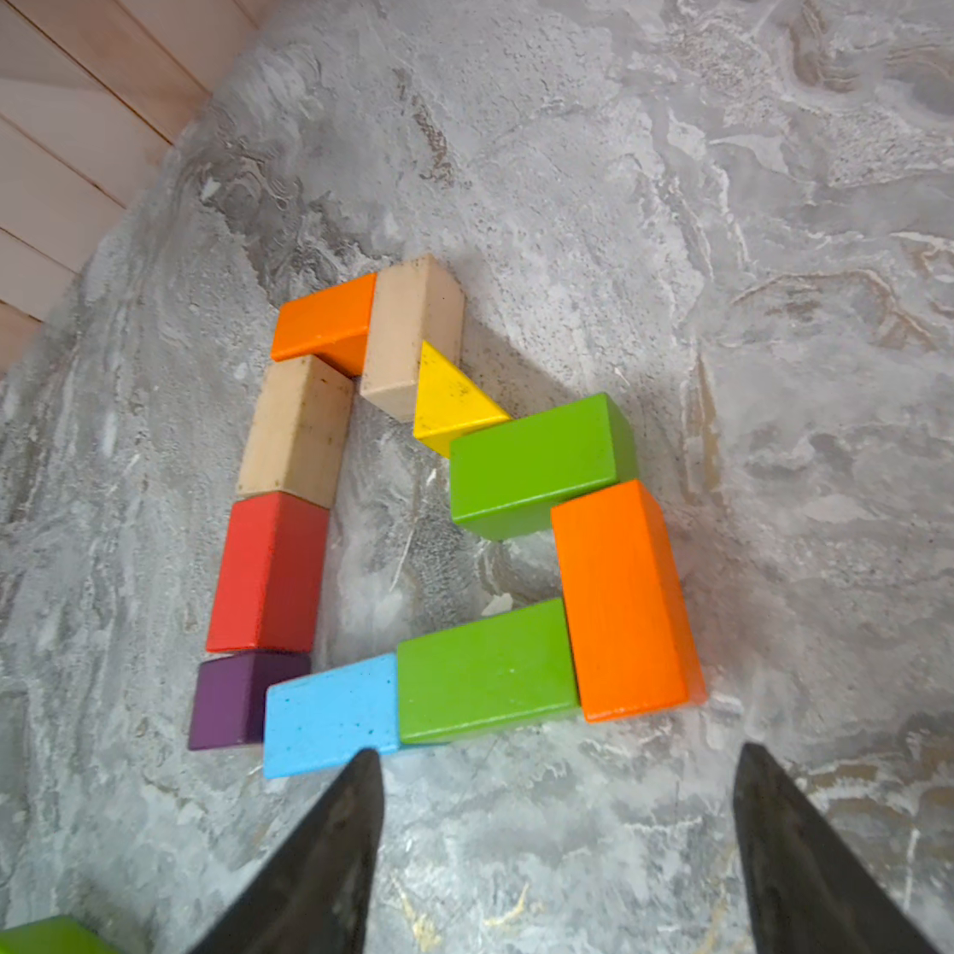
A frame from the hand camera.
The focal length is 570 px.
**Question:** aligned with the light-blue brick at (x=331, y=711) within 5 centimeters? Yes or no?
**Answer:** no

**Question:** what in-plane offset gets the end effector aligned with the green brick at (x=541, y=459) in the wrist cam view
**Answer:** 0.9 centimeters to the left / 0.2 centimeters up

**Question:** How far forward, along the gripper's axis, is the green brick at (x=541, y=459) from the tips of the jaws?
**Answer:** approximately 10.5 centimeters

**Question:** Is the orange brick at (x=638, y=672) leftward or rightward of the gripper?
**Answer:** right

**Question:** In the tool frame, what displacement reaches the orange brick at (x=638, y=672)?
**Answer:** 1.9 centimeters to the right / 2.9 centimeters down / 5.0 centimeters forward

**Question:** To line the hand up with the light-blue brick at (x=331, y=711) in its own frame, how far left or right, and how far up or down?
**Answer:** 7.8 centimeters to the left / 6.9 centimeters down

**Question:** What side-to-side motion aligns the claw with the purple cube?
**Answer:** 12.3 centimeters to the left

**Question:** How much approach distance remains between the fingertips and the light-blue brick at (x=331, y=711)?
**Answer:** approximately 7.2 centimeters

